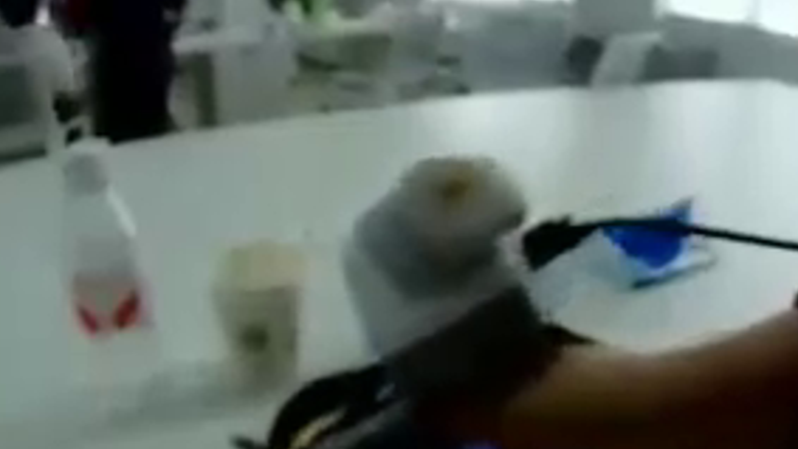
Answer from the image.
(1) Does the width of the cup fall short of 35 mm?
Solution: nope
(2) On the image's horizontal axis, does the cup fall left or right of the bottle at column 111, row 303?
Solution: right
